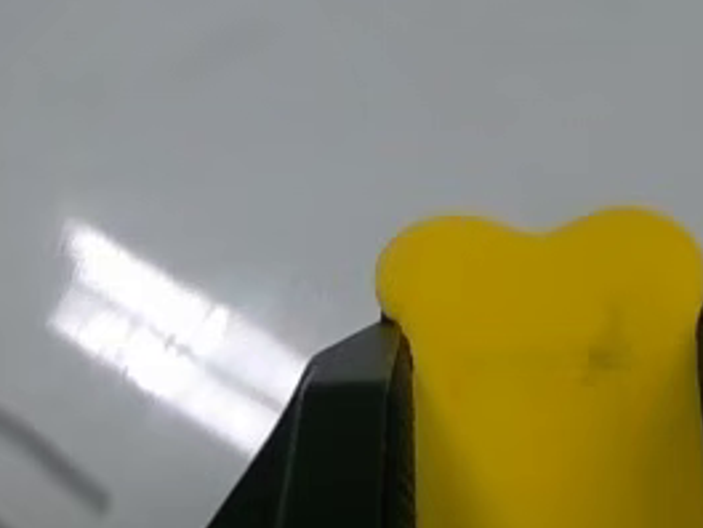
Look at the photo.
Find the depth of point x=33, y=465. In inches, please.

6.8 inches

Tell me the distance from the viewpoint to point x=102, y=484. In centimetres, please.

17.0 centimetres

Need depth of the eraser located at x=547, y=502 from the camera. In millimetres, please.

92 millimetres

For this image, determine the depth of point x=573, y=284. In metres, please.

0.101 metres

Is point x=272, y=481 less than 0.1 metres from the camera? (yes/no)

Yes

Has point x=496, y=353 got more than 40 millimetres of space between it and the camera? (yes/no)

Yes

